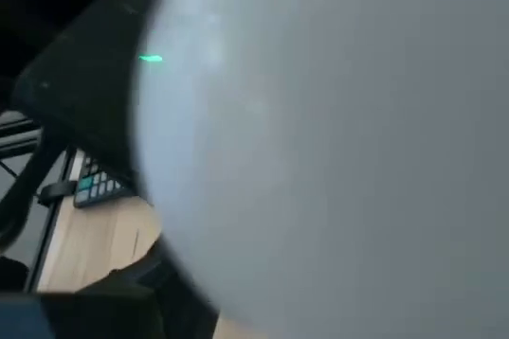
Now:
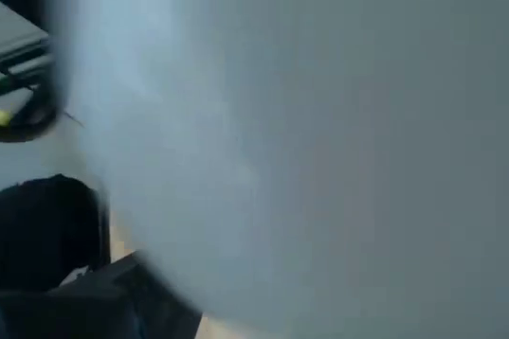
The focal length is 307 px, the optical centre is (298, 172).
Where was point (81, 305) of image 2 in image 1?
on the gripper
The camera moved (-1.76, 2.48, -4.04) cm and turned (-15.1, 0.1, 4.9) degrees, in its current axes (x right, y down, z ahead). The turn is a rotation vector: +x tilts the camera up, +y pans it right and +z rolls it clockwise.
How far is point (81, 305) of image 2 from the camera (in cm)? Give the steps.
Match in image 1: it moves with the camera, so can't triangulate
Estimated depth ~ 4.8 cm
